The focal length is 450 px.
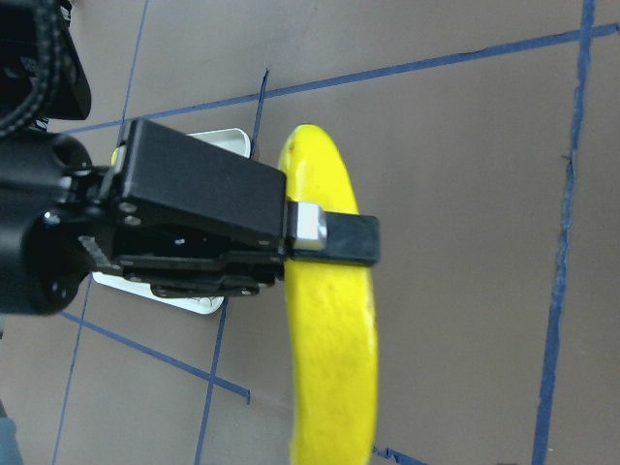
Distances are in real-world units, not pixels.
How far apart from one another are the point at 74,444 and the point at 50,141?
2.672ft

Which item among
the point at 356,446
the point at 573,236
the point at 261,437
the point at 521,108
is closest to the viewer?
the point at 356,446

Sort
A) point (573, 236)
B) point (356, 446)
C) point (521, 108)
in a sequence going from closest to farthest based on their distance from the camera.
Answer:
point (356, 446) < point (573, 236) < point (521, 108)

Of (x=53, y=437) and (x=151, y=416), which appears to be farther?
(x=53, y=437)

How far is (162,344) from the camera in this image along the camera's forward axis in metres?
0.684

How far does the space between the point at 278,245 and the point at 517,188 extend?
11.36 inches

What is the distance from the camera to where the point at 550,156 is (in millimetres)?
383

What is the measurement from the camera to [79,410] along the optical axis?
0.806m

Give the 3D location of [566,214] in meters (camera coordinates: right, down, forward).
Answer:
(0.210, -0.013, 0.368)

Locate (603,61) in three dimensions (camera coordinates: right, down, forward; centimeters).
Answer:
(24.2, -14.1, 37.0)

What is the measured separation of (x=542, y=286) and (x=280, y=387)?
30.8 cm

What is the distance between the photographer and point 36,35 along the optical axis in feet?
0.567

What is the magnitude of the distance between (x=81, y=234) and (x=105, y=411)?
2.291ft

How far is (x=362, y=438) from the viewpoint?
0.206 metres

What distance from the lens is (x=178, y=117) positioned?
2.511ft

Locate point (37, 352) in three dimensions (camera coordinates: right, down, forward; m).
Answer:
(-0.587, 0.260, 0.957)

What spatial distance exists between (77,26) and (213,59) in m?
0.647

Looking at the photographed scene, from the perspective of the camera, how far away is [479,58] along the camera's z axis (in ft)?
1.443

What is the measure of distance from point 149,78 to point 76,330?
50.5 cm

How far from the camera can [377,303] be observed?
0.464m

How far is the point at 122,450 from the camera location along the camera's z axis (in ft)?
2.302

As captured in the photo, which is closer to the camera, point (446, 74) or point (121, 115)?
point (446, 74)

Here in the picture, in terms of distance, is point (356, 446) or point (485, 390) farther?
point (485, 390)
